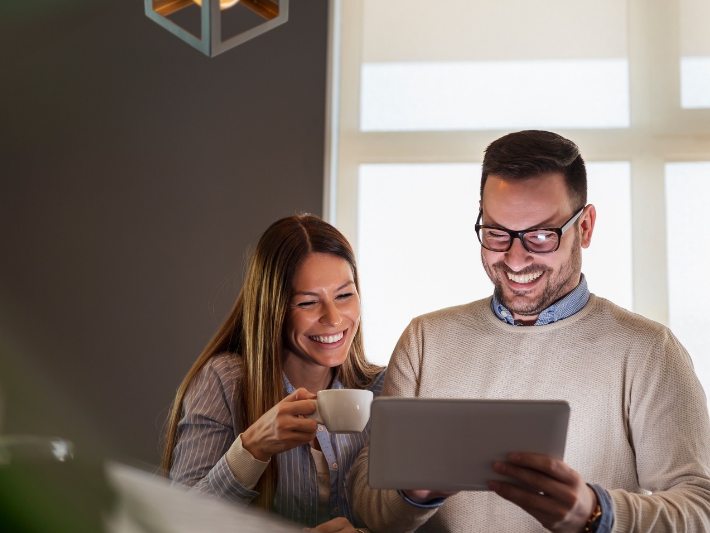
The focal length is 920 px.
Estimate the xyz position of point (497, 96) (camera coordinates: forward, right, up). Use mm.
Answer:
(3413, 522, 622)

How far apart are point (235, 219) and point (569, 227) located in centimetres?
168

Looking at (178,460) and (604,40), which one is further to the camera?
(604,40)

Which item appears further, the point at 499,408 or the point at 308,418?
the point at 308,418

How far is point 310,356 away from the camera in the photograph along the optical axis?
6.84ft

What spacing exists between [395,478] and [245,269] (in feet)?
6.32

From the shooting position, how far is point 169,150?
134 inches

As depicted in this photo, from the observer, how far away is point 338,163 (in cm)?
343

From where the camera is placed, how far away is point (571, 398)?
1748 millimetres

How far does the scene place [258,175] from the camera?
11.0 ft

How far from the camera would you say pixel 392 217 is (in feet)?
11.1

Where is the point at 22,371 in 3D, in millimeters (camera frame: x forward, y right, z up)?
(3272, -1201, -380)

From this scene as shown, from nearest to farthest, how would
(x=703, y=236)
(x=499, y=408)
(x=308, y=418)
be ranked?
(x=499, y=408), (x=308, y=418), (x=703, y=236)

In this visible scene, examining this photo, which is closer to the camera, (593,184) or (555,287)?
(555,287)

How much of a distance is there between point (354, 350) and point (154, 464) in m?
1.26

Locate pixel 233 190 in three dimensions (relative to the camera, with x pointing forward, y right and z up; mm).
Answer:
(3350, -443, 278)

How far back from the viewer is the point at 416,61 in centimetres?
346

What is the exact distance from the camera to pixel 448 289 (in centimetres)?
333

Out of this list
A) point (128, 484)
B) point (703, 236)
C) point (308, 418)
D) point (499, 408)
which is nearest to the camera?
point (128, 484)

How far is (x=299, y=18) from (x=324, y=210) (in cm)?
74

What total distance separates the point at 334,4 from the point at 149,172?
0.94m

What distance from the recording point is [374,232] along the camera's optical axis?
3.39 metres

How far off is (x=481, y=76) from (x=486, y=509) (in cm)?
208
